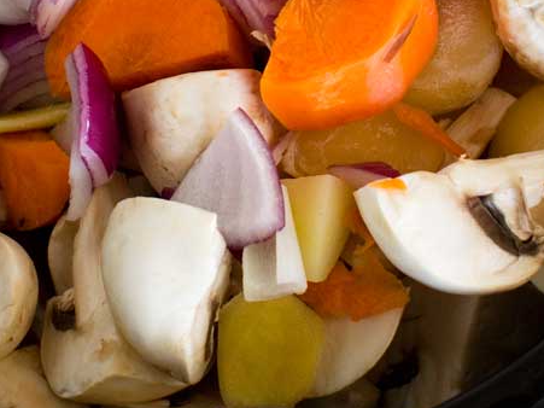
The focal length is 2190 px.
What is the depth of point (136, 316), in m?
0.467
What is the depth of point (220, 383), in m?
0.475
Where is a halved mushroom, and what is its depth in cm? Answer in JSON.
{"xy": [468, 220], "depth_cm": 47.1}
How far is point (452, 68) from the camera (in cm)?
49.3
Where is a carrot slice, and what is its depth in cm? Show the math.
Location: (146, 28)
Opposite edges: (52, 33), (234, 25)
Size in the image = sqrt((234 - 52)^2 + (33 - 25)^2) = 182 px
True size: about 4.2 cm
Depth = focal length * true size / size in the image = 2190 * 4.2 / 182 = 50.5 cm
